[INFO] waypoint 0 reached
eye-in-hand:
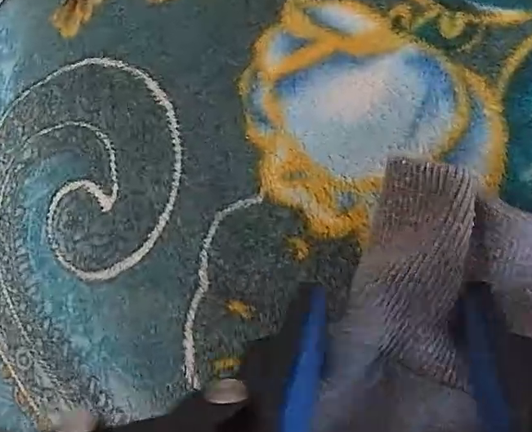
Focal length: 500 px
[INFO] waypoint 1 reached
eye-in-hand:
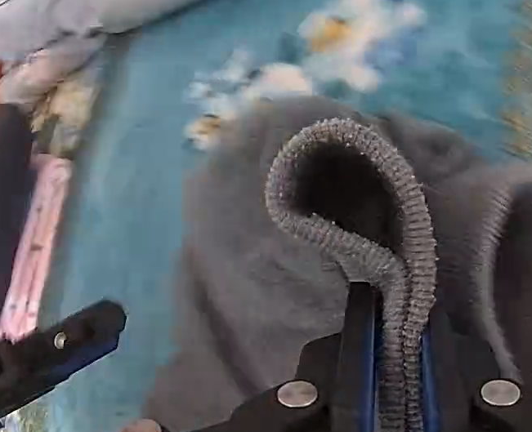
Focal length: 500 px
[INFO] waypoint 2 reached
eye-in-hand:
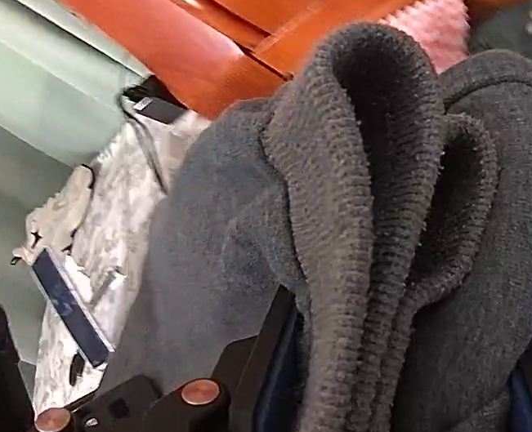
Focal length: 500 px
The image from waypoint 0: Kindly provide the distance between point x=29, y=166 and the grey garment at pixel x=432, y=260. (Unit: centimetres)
The vector from point x=29, y=166 to the grey garment at pixel x=432, y=260 has a length of 17.0 centimetres.

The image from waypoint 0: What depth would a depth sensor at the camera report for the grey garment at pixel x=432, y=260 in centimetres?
Looking through the camera, the grey garment at pixel x=432, y=260 is about 11.7 centimetres away.

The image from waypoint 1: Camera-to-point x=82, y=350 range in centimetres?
From where the picture was taken, point x=82, y=350 is about 23.9 centimetres away.

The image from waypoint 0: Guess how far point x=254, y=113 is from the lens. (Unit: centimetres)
Relative to the camera, point x=254, y=113 sits at a depth of 15.4 centimetres.

